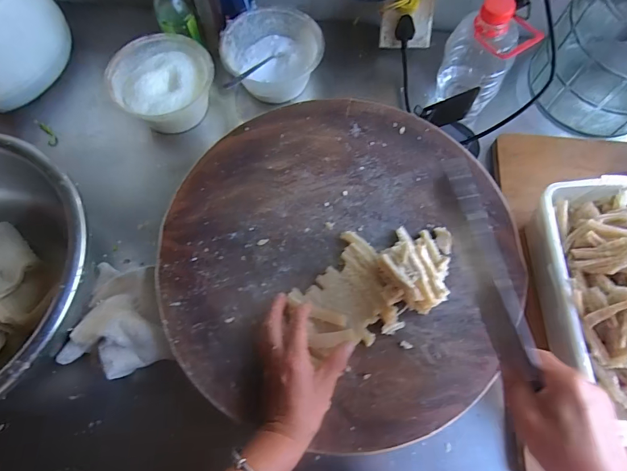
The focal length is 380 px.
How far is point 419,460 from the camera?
0.48 metres

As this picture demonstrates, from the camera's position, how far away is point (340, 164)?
546 millimetres

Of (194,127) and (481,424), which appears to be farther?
(194,127)

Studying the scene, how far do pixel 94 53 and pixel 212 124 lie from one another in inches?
11.30

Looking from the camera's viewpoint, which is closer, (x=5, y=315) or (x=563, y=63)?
(x=5, y=315)

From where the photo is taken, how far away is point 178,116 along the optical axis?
673 millimetres

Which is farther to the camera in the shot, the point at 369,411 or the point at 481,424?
the point at 481,424

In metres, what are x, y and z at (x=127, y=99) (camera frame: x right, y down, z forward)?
(-0.301, -0.220, 0.629)

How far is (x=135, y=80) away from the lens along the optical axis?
63.5 centimetres

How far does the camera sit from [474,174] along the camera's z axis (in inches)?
20.94

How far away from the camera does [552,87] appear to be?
1.990 ft

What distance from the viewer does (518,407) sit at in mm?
298

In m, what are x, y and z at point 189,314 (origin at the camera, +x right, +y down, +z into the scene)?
(-0.151, 0.096, 0.463)

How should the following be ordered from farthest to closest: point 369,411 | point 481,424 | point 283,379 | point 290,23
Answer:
point 290,23 → point 481,424 → point 369,411 → point 283,379

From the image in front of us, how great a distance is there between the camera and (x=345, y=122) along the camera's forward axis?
0.57m

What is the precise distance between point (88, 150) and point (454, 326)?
649mm

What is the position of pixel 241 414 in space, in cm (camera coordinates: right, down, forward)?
(-8.0, 19.9, 41.7)

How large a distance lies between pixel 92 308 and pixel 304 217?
1.029ft

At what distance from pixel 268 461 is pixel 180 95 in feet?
1.77

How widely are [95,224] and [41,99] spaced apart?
279 mm

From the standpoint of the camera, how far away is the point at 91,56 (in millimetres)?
742

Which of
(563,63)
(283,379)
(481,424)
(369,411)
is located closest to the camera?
(283,379)

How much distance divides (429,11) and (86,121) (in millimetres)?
622
